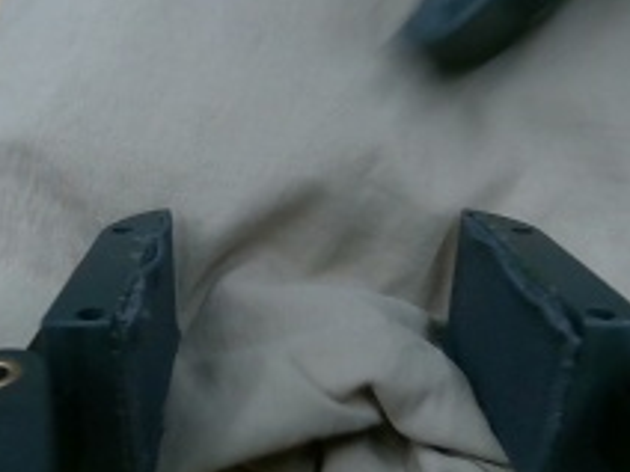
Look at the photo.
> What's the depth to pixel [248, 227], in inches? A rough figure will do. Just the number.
4
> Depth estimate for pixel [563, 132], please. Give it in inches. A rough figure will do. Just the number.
5
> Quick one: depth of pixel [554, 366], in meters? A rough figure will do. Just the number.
0.07
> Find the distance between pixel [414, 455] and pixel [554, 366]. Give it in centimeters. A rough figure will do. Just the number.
3
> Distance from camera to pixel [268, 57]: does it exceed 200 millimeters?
no
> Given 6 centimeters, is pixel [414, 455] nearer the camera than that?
no
